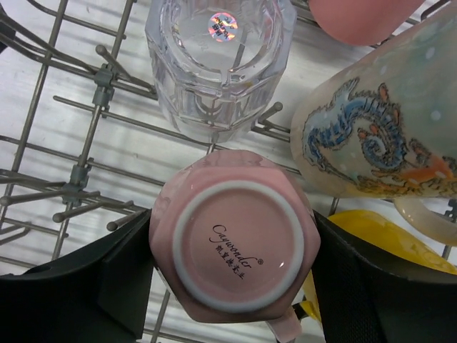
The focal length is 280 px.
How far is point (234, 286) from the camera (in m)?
0.10
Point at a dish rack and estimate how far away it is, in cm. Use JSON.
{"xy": [110, 76], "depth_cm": 19.9}
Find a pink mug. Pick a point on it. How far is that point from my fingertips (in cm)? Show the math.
Where the fingertips would meet: pixel (231, 209), depth ≈ 14.9 cm
Pink mug: pixel (235, 239), depth ≈ 10.3 cm
Ahead = object depth - fingertip depth = 10.3 - 14.9 = -4.6 cm
Right of the fingertips ≈ 0.2 cm
Down from the fingertips ≈ 0.5 cm
Straight-line distance = sqrt(ahead^2 + right^2 + down^2) = sqrt((-4.6)^2 + 0.2^2 + 0.5^2) = 4.6 cm
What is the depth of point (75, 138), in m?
0.24
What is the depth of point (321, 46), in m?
0.25
